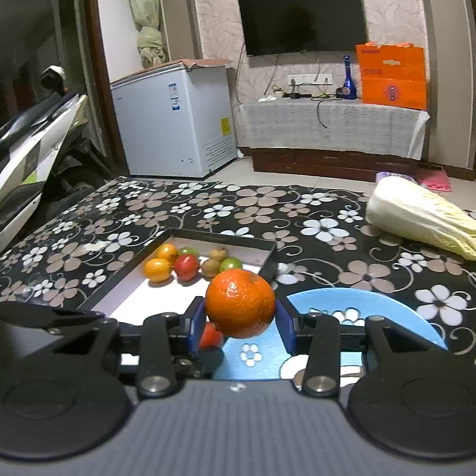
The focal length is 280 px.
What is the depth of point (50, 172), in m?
1.05
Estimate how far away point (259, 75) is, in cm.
203.2
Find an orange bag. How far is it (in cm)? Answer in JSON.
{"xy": [394, 79], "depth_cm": 127.0}
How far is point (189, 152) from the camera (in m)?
1.97
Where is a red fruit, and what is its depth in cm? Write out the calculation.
Position in the image: (187, 266)
Edge pixels: (181, 255), (192, 278)
Span in the image = √((192 − 181)² + (278 − 255)²) = 25 px
Actual span ≈ 3.4 cm
Depth = focal length × actual span / span in the image = 280 × 3.4 / 25 = 38.1 cm
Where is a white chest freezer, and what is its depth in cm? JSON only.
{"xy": [174, 113], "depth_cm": 183.8}
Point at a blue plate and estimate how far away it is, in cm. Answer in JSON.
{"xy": [258, 357], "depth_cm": 24.8}
